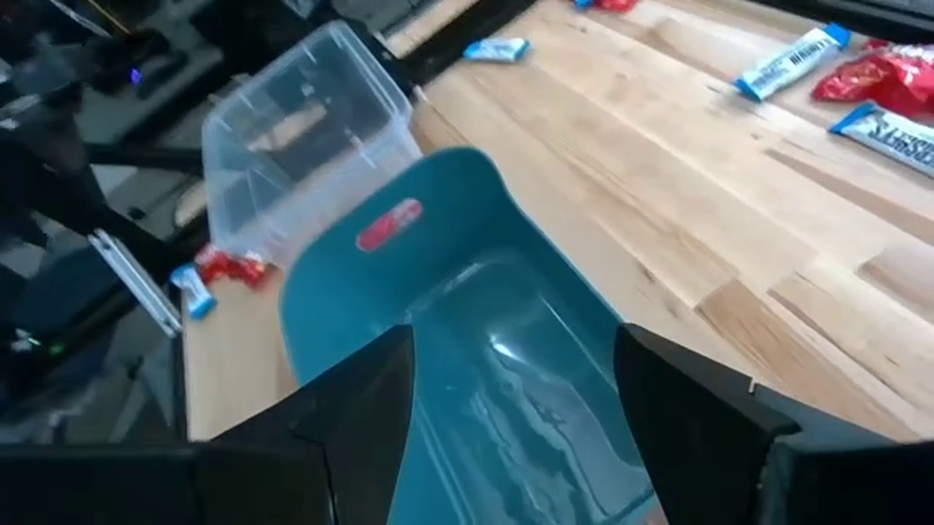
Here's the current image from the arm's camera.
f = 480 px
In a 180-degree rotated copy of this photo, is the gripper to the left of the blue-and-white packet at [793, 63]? No
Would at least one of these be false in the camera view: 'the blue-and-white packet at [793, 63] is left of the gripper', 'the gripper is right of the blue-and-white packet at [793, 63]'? Yes
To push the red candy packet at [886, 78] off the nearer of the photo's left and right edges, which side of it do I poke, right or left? Left
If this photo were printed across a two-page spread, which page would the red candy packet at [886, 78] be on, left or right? Right
